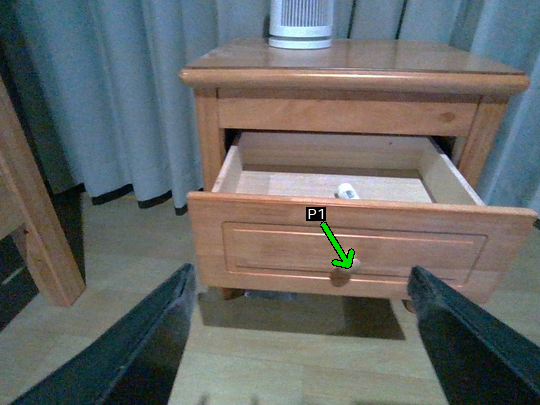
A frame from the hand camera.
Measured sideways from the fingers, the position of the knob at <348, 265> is 3 inches to the right.
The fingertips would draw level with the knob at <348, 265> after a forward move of 9 inches.
